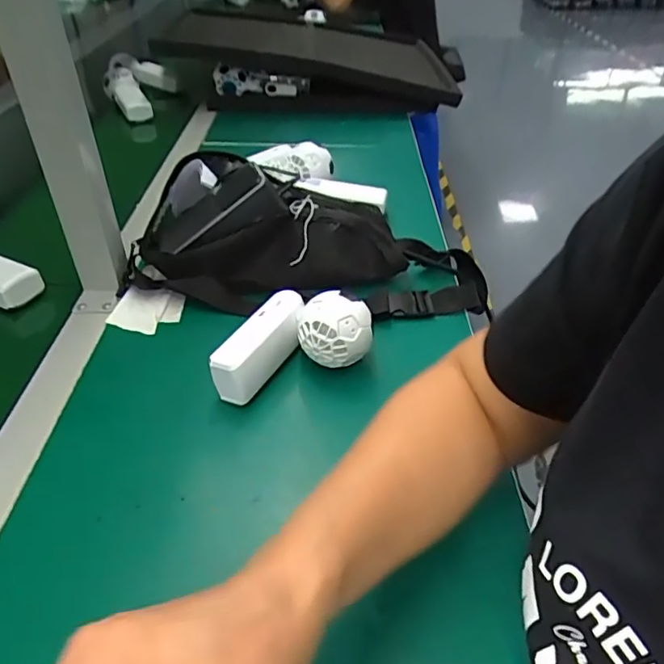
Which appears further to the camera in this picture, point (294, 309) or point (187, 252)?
point (187, 252)

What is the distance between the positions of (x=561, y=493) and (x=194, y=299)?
0.408 metres

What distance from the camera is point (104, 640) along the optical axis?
6.79 inches

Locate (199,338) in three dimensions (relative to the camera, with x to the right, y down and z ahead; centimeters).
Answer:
(-12.5, 0.6, 51.9)

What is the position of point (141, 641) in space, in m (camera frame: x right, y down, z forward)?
(-0.060, 0.097, 0.173)

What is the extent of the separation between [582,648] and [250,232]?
0.439m

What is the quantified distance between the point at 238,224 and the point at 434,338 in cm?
22.6

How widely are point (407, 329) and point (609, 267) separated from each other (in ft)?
0.999

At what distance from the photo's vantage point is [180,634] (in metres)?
0.178

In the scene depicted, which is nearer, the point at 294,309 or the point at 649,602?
the point at 649,602

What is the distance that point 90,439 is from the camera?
1.391 feet

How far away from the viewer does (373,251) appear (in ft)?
1.831

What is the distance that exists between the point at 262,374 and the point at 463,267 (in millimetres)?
283

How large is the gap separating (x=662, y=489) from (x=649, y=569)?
0.028 metres

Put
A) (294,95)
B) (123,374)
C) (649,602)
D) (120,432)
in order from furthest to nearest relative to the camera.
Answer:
1. (294,95)
2. (123,374)
3. (120,432)
4. (649,602)

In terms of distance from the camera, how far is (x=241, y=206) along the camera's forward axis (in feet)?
1.755

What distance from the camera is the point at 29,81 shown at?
419mm

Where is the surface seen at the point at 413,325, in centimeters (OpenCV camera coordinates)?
(8.0, -0.7, 53.9)

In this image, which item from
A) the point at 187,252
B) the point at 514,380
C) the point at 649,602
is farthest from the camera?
the point at 187,252

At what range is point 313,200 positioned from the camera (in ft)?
1.885

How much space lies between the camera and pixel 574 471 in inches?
8.66

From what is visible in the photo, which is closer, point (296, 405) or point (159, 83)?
point (296, 405)

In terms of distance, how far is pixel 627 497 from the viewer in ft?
0.652
